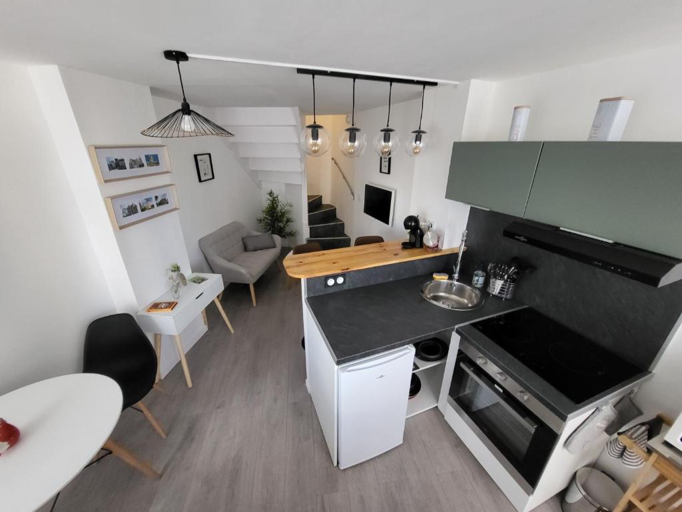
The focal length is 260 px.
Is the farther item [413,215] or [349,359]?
[413,215]

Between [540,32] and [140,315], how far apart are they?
2.92m

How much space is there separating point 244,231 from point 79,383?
10.0ft

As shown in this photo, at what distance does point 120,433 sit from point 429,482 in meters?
2.21

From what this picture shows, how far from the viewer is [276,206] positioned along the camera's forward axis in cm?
489

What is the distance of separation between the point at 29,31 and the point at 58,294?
57.5 inches

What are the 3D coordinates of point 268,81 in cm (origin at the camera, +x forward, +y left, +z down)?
(192, 53, -126)

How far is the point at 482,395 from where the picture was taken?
1.67m

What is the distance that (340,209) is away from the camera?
18.2ft

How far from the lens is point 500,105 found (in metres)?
1.90

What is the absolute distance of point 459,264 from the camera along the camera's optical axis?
2076 millimetres

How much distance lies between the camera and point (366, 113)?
3.89 m

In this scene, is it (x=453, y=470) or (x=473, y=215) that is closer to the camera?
(x=453, y=470)

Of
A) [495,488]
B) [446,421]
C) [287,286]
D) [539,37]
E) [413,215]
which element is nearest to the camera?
[539,37]

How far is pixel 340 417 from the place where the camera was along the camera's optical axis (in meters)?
1.55

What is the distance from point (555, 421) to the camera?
1.22 metres

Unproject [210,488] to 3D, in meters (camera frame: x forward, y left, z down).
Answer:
(1.65, 0.81, 1.44)

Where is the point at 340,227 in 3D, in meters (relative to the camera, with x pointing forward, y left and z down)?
(5.35, 0.02, -0.57)

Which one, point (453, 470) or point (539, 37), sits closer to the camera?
point (539, 37)

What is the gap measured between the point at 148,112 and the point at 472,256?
294 cm

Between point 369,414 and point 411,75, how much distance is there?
2.15 meters

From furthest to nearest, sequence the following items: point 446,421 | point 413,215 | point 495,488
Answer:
1. point 413,215
2. point 446,421
3. point 495,488

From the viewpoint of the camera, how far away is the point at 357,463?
1.77 m
